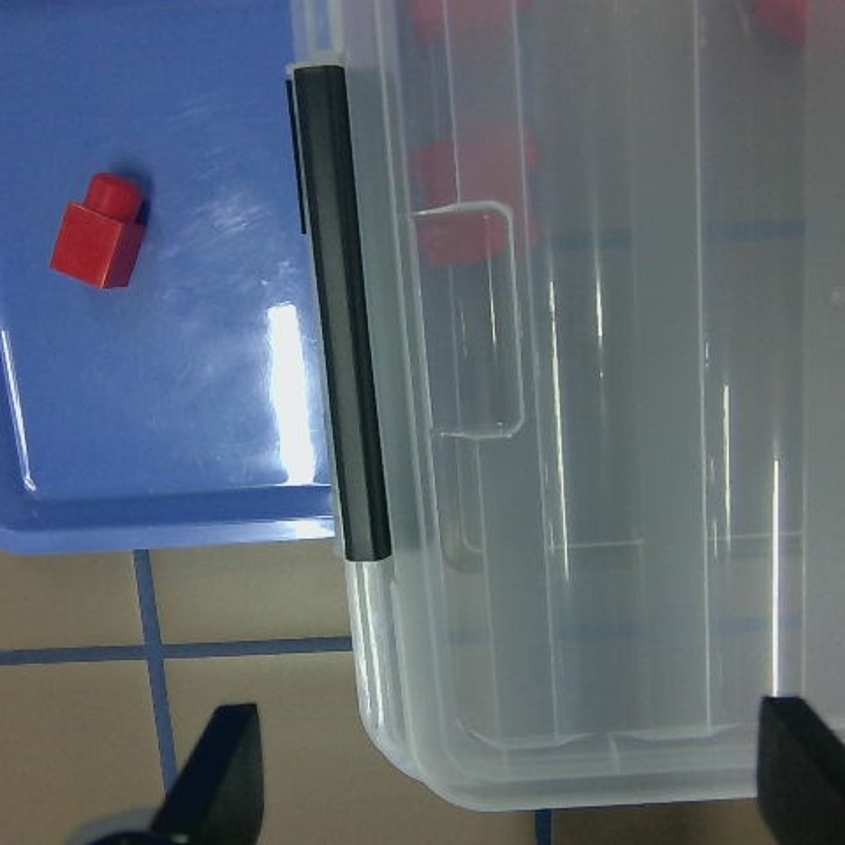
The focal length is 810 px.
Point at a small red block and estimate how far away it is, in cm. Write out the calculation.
Position in the image: (102, 236)
Endpoints: (85, 282), (120, 178)
Apparent size = √((120 − 85)² + (282 − 178)²) = 110 px
Physical size ≈ 5.9 cm
Depth = focal length × physical size ÷ apparent size = 810 × 5.9 ÷ 110 = 43.4 cm
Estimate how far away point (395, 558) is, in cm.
30.9
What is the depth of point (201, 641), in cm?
51.0
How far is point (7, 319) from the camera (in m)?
0.47
